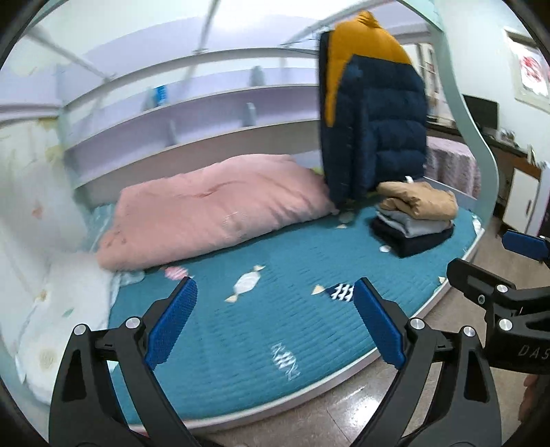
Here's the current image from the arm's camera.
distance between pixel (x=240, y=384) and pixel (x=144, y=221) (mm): 663
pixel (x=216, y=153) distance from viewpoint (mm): 1184
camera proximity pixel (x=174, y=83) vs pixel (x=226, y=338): pixel (x=226, y=338)
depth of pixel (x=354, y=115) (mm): 585
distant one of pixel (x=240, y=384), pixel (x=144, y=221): pixel (x=144, y=221)
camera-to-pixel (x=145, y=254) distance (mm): 667
